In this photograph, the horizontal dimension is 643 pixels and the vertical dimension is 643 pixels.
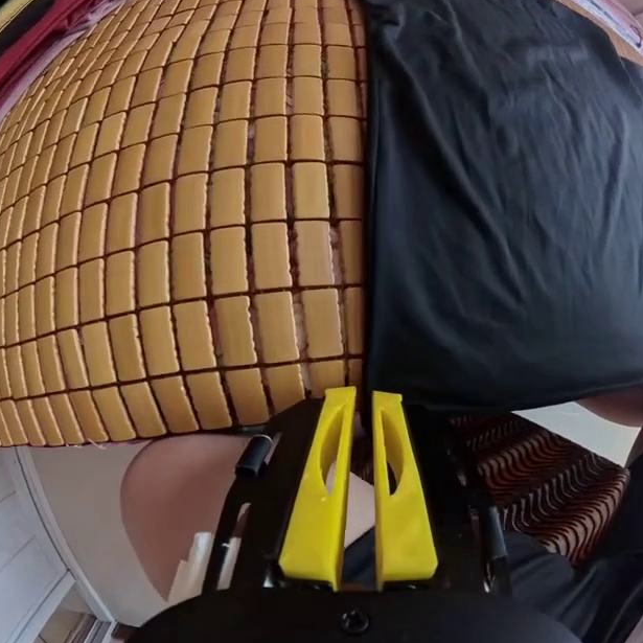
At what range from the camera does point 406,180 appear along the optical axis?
0.590ft

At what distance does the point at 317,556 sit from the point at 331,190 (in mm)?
187

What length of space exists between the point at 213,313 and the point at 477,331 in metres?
0.167

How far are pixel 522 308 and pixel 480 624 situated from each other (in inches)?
7.99

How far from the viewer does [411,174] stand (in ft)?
0.592

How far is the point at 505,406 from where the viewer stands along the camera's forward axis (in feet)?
0.614

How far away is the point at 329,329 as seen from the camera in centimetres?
17.4

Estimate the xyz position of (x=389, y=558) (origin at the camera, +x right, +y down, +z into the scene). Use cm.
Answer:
(1.4, 5.2, 5.0)

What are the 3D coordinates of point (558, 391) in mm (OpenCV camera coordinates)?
(197, 49, 188)

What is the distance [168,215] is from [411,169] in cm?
15.5

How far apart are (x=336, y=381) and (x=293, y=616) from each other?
141mm

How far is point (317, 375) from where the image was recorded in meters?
0.174

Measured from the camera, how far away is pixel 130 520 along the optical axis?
0.148m

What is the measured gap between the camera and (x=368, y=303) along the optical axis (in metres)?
0.175

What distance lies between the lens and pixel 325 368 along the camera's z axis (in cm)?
17.4

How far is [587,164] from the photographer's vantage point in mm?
189

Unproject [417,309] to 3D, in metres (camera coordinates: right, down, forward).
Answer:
(0.058, -0.008, 0.175)

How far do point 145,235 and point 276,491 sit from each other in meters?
0.176
